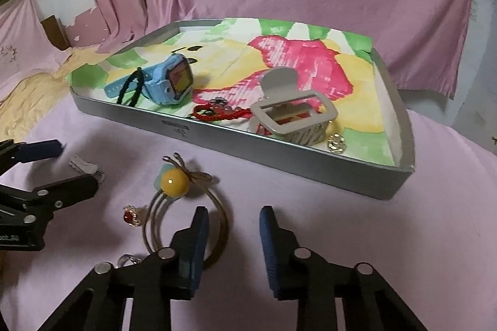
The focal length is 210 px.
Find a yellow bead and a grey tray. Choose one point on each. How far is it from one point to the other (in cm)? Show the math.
Yellow bead: at (174, 182), depth: about 12.3 cm
Grey tray: at (368, 178), depth: about 11.3 cm
Offset in the image plane: about 11.8 cm
Depth offset = 12.3 - 11.3 = 1.0 cm
Total distance = sqrt(offset in the image plane^2 + depth offset^2) = sqrt(11.8^2 + 1.0^2) = 11.8 cm
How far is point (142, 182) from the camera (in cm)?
14.7
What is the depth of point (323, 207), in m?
0.127
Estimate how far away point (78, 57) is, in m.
1.368
